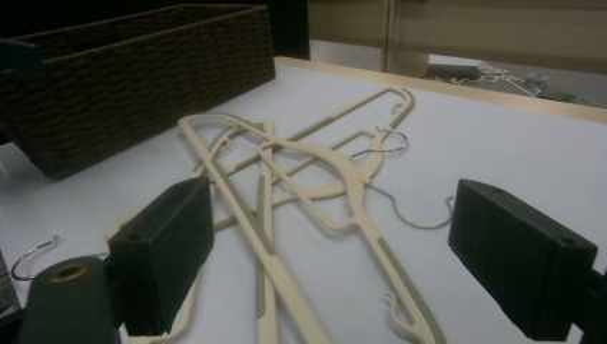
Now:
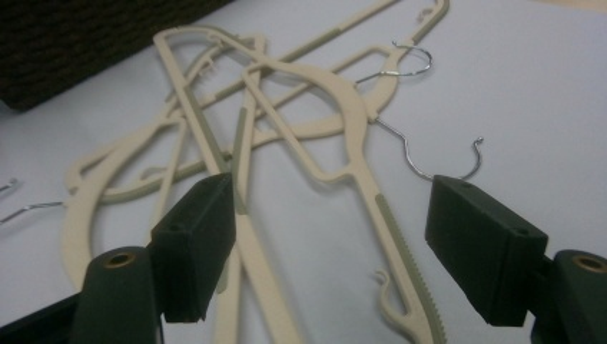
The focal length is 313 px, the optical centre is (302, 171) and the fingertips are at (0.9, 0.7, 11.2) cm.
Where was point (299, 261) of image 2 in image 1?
[323, 290]
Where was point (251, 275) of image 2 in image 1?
[286, 302]
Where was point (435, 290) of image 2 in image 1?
[432, 305]
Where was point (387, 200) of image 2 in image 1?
[386, 241]
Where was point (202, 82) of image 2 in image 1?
[221, 156]
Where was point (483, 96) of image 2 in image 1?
[448, 167]
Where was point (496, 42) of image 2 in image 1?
[453, 128]
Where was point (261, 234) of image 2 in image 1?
[290, 271]
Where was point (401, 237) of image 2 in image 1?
[401, 267]
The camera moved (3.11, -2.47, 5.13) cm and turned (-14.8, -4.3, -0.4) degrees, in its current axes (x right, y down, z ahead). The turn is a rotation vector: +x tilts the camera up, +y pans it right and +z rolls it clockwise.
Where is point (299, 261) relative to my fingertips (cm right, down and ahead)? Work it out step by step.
Match in image 1: (323, 290)
Lens distortion: small
With the camera's turn undone = (323, 290) rotated by (14.8, 4.3, 0.4) degrees = (344, 205)
Parallax in y = 205 - 261 = -56 px
Pixels from centre = 205 - 171 = 34 px
Depth = (focal length * move down - pixels from centre * move ahead) / parallax = (313 * (-2.47) - 34 * 5.13) / (-56) = (-773.11 - 174.42) / (-56) = -947.53 / (-56) = 16.9 cm
Right of the camera = (x - centre x) * depth / focal length = (299 - 302) * 16.9 / 313 = -0.2 cm
Down from the camera = (y - centre y) * depth / focal length = (261 - 171) * 16.9 / 313 = 4.9 cm
From the fingertips = (right, down, depth) - fingertips = (-0.2, 4.9, 16.9) - (0.9, 0.7, 11.2) = (-1.1, 4.2, 5.7) cm
Between the fingers? no
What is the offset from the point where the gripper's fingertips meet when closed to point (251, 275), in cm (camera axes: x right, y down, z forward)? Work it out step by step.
Match in image 1: (286, 302)
Lens distortion: small
With the camera's turn undone = (286, 302) rotated by (14.8, 4.3, 0.4) degrees = (309, 214)
Parallax in y = 214 - 275 = -61 px
Pixels from centre = 214 - 171 = 43 px
Depth = (focal length * move down - pixels from centre * move ahead) / parallax = (313 * (-2.47) - 43 * 5.13) / (-61) = (-773.11 - 220.59) / (-61) = -993.7 / (-61) = 16.3 cm
Right of the camera = (x - centre x) * depth / focal length = (251 - 302) * 16.3 / 313 = -2.7 cm
Down from the camera = (y - centre y) * depth / focal length = (275 - 171) * 16.3 / 313 = 5.4 cm
From the fingertips = (right, down, depth) - fingertips = (-2.7, 5.4, 16.3) - (0.9, 0.7, 11.2) = (-3.6, 4.7, 5.1) cm
Between the fingers? no
